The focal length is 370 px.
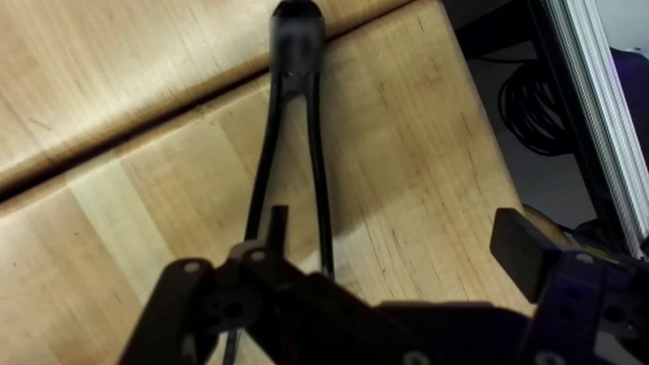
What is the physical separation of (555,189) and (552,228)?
0.158 m

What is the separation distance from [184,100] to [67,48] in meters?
0.055

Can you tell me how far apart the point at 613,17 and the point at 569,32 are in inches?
1.75

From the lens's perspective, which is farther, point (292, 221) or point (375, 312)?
point (292, 221)

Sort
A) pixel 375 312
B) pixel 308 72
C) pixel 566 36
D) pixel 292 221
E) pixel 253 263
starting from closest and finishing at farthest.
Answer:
pixel 375 312 → pixel 253 263 → pixel 308 72 → pixel 292 221 → pixel 566 36

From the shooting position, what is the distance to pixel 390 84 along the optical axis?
0.613 feet

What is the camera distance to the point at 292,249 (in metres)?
0.194

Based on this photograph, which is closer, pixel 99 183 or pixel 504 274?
pixel 99 183

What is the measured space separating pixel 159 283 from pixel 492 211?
0.171m

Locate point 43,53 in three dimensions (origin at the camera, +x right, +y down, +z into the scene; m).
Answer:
(-0.127, -0.059, 0.169)

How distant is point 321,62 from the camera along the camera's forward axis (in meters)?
0.171

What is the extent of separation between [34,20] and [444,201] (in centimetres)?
21.4

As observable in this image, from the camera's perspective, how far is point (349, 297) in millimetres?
90

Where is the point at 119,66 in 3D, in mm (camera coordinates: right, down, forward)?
(-95, -54, 173)

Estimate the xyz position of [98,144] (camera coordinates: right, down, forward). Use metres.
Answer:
(-0.110, -0.019, 0.181)

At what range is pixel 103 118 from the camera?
176 mm

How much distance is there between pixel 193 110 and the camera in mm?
182

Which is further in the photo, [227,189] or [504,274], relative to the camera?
[504,274]

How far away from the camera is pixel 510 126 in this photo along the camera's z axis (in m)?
0.624

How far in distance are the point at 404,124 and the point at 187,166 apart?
0.111 meters

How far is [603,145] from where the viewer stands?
1.260 feet

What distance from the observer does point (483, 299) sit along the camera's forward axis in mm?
211

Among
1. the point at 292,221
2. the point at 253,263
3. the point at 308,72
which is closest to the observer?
the point at 253,263
